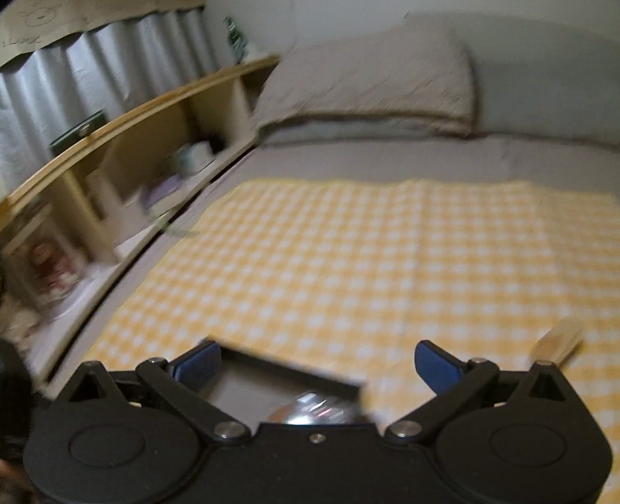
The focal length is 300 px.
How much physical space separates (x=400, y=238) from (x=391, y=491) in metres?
0.481

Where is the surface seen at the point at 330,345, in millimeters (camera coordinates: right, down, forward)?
(25, 118, 368)

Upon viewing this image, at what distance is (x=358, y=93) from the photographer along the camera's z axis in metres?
0.790

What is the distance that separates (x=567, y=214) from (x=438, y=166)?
0.332 meters

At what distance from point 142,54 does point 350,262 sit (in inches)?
44.29

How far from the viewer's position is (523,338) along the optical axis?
286 mm

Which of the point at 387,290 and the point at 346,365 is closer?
the point at 346,365

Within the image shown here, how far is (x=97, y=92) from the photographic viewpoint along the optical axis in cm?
70.6

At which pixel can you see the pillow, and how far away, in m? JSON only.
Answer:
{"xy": [366, 89], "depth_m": 0.776}

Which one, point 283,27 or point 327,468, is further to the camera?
point 283,27

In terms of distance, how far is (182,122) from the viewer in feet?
3.315

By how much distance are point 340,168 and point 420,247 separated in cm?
37.4

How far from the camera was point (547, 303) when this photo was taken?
1.005 feet

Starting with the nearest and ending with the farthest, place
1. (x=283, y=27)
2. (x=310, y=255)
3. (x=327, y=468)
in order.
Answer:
1. (x=327, y=468)
2. (x=310, y=255)
3. (x=283, y=27)

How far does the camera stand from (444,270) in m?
0.412

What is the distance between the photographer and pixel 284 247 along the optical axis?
1.804ft

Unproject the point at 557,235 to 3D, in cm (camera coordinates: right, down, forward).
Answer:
(42.1, -3.5, 38.6)

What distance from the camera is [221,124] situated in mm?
1053
